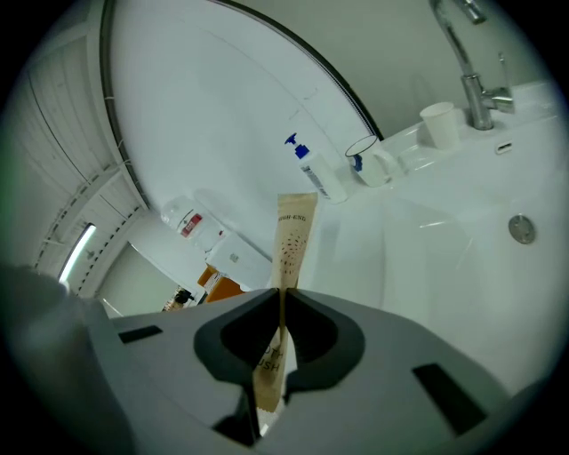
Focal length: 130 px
What's the distance between the surface at <276, 115> and the surface at <391, 248>? Measure in centimetres. No need to be exact. Number only.
Answer: 43
When you look at this photo, can you tell me which of the two, the surface at <229, 176> or the surface at <391, 248>, is positioned farther away from the camera that took it?
Answer: surface at <229, 176>
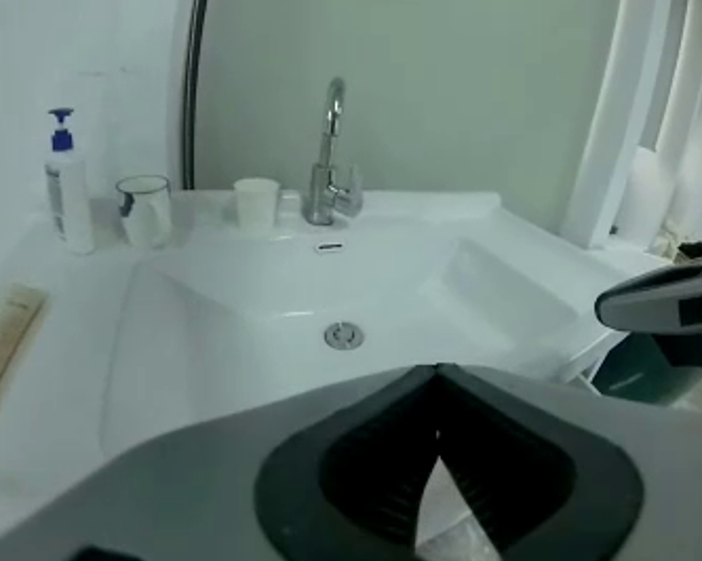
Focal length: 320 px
What's the distance between the surface at <195, 370> and the surface at <254, 218>? Measure in centimetres. No need to be exact. Number only.
Answer: 24
When you look at this photo, can you tell me which of the two, the surface at <627, 247> or the surface at <220, 91>, is positioned farther away from the camera that took it?
Answer: surface at <627, 247>
